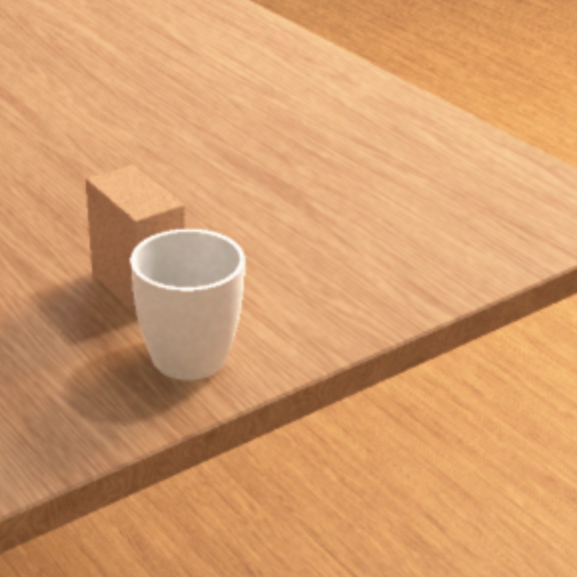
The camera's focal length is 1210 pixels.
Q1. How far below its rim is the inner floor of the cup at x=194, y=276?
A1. about 81 mm

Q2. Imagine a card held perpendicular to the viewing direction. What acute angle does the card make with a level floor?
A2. about 56°

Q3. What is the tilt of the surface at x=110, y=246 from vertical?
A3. about 0°

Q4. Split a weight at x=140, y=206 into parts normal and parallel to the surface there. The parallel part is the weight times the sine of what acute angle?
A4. about 1°

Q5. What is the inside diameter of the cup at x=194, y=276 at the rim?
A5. about 70 mm

